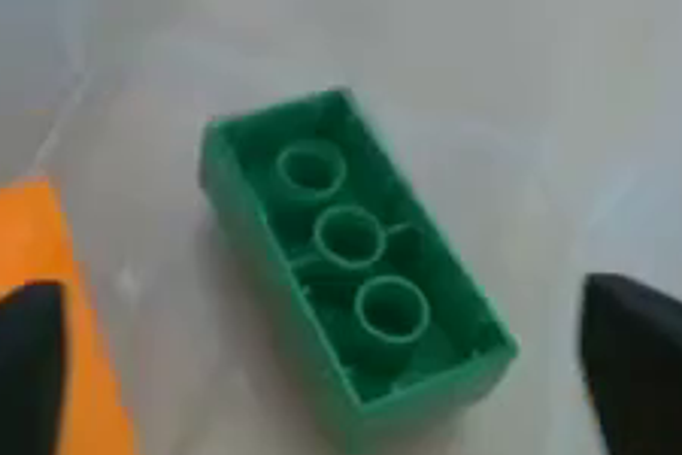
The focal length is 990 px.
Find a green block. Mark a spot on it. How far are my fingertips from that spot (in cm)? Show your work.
Where the fingertips would meet: pixel (317, 310), depth ≈ 11.0 cm
Green block: pixel (395, 341), depth ≈ 16.8 cm
Forward = object depth - fingertip depth = 16.8 - 11.0 = 5.8 cm
Right of the fingertips ≈ 1.9 cm
Down from the fingertips ≈ 1.6 cm
Distance = √(forward² + right² + down²) = √(5.8² + 1.9² + 1.6²) = 6.3 cm
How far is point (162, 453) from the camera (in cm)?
17.9
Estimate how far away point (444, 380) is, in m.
0.16
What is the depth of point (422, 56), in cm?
24.6
